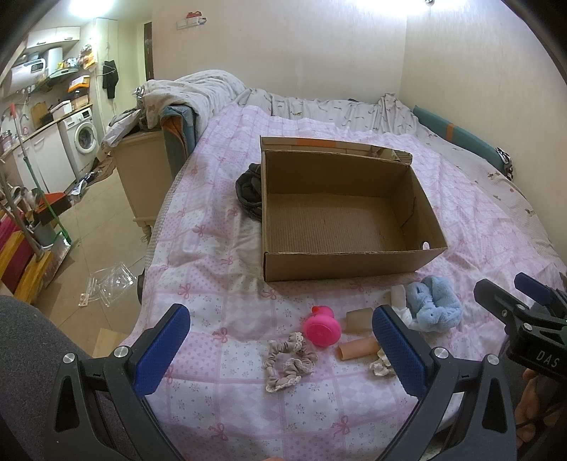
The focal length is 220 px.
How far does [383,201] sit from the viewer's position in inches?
17.04

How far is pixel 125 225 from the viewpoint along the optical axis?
3.726ft

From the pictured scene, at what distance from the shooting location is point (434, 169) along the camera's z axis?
65.1 centimetres

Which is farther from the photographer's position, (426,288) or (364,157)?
(364,157)

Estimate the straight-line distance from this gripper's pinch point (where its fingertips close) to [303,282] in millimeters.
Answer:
190

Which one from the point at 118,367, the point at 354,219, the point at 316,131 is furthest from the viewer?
the point at 316,131

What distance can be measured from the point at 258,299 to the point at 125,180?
0.93 meters

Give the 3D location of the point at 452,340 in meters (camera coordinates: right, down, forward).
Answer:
(0.267, 0.154, 0.236)

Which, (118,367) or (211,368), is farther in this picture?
(211,368)

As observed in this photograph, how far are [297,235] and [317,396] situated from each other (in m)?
0.26

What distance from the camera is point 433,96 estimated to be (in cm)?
105.3

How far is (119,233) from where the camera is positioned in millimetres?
1087

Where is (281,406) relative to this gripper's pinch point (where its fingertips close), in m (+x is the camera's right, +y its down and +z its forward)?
(0.000, 0.136, 0.048)

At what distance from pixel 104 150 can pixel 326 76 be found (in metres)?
1.63

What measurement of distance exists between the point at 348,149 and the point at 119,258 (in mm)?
1189

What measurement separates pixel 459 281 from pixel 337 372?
293 mm

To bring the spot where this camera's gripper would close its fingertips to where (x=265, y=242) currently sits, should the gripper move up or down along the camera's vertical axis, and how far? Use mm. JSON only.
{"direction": "up", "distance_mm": 33}

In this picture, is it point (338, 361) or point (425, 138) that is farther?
point (425, 138)

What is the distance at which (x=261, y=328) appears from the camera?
257mm

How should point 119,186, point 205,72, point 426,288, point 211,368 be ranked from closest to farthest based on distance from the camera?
point 211,368 → point 426,288 → point 205,72 → point 119,186

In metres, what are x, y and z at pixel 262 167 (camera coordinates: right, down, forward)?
(-0.027, -0.109, 0.310)

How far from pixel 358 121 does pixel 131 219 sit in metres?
1.54

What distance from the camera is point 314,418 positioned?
6.65 inches

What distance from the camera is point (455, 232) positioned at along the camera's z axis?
405 millimetres

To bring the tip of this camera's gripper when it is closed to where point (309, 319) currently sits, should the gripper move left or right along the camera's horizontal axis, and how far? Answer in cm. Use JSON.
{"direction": "right", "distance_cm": 3.4}

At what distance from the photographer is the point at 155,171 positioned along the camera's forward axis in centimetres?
76.9

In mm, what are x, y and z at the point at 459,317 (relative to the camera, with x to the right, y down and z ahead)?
(245, 104, 211)
